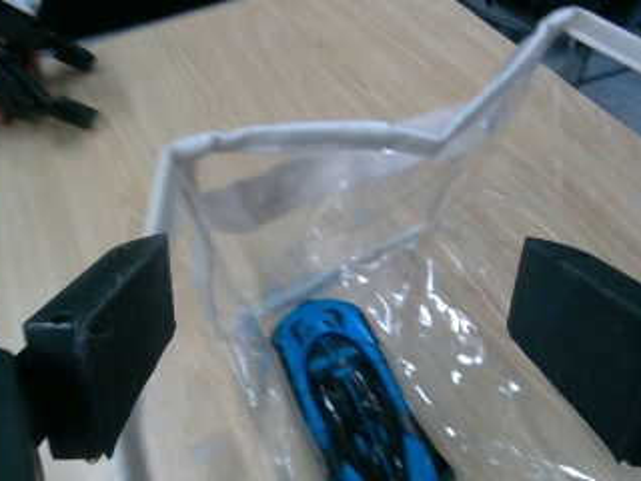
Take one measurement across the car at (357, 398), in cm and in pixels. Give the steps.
True span ≈ 6.1 cm
Edges: (308, 425), (393, 379)
Apparent span = √((393 − 308)² + (425 − 379)²) = 97 px
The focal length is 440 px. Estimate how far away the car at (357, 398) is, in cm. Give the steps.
Distance = focal length × true span ÷ apparent span = 440 × 6.1 ÷ 97 = 27.7 cm
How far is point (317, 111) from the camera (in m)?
0.45
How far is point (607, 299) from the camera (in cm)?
7.3
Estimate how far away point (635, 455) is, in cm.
6.9
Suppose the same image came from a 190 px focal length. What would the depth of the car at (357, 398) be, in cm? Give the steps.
Distance = focal length × true span ÷ apparent span = 190 × 6.1 ÷ 97 = 11.9 cm
